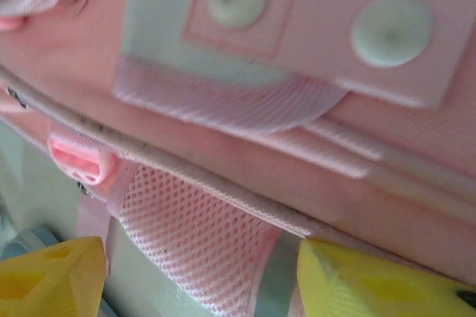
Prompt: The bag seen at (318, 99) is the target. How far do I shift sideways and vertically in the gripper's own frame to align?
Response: 2.6 cm to the right, then 4.4 cm up

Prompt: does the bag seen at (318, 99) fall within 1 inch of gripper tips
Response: nope

